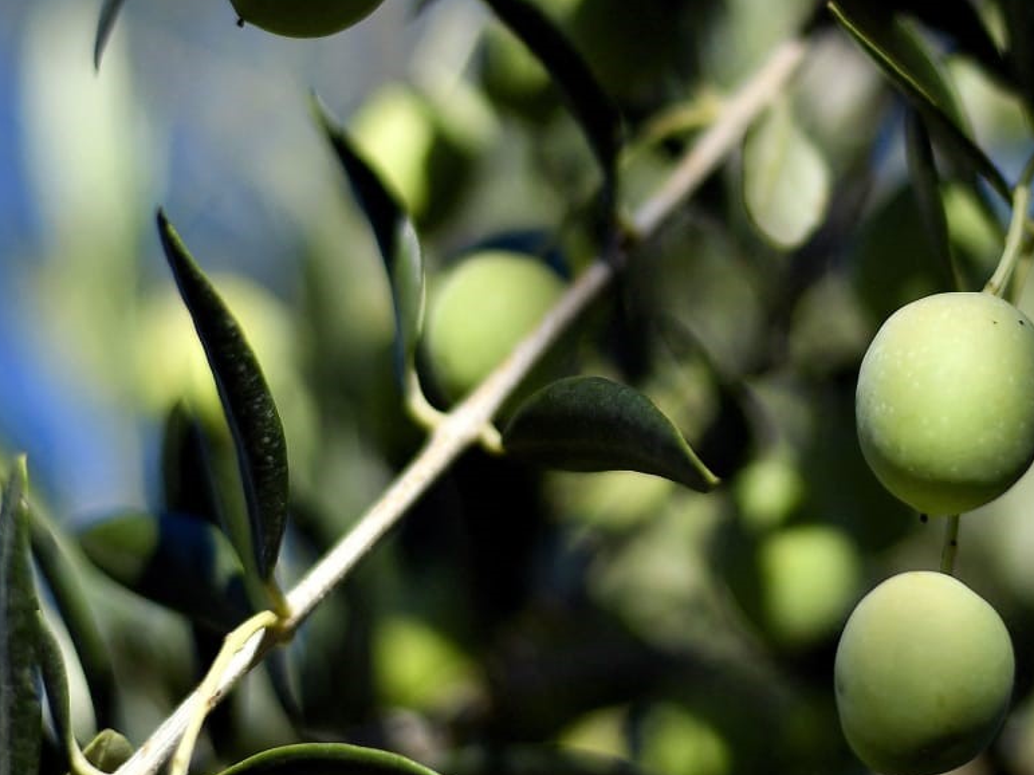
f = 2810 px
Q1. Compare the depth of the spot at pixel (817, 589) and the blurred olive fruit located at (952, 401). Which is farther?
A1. The spot at pixel (817, 589).

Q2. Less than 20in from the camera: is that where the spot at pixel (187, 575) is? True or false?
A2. True.

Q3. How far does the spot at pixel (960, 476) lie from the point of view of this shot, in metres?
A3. 0.289m.

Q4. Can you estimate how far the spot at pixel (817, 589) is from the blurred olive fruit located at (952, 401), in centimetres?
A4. 10.0cm.

